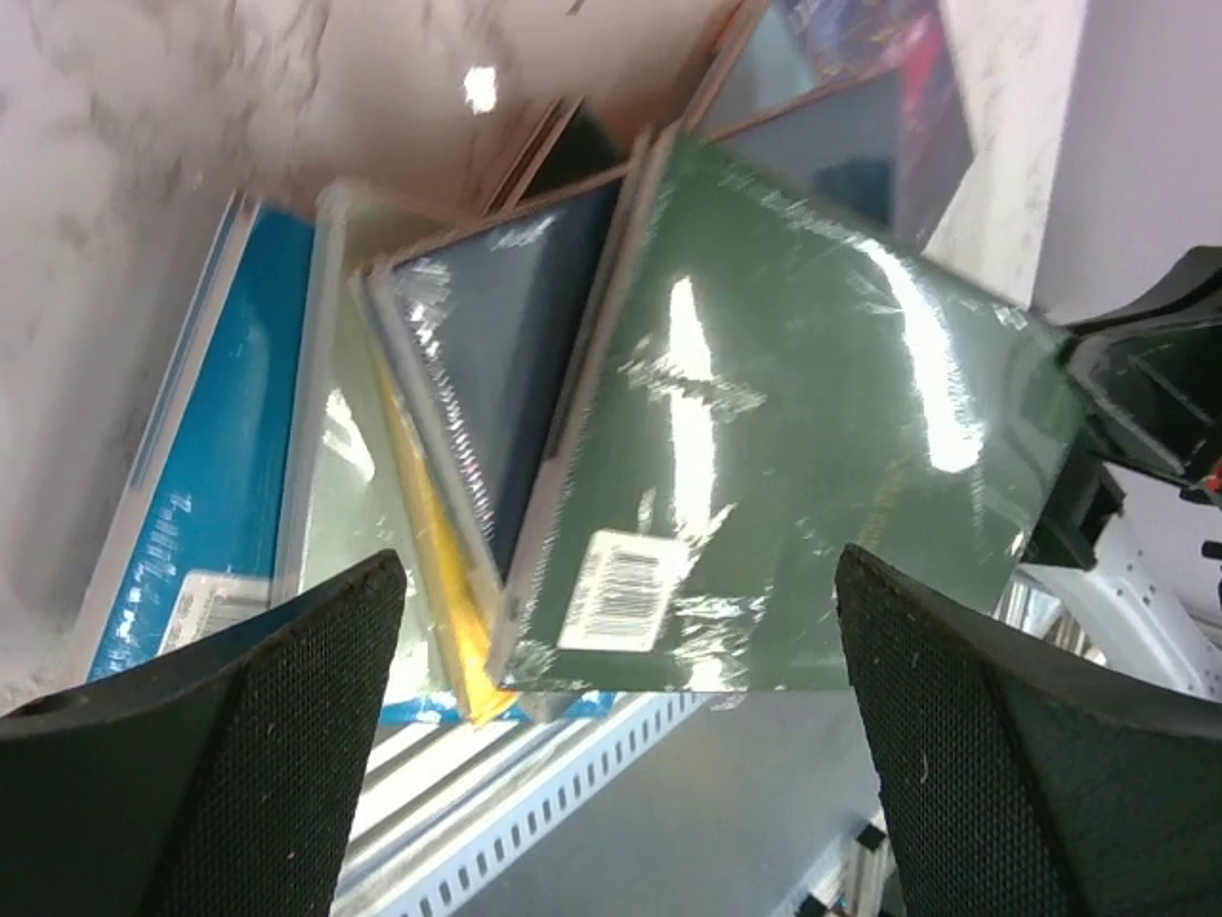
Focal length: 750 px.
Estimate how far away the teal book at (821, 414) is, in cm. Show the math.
True size ≈ 15.1 cm
Endpoints: (725, 691), (884, 236)
Size in the image = √((884 - 725)² + (691 - 236)²) = 482 px
Depth = focal length × true size / size in the image = 750 × 15.1 / 482 = 23.5 cm
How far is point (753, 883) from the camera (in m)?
0.65
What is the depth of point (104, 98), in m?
0.19
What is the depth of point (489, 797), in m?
0.38
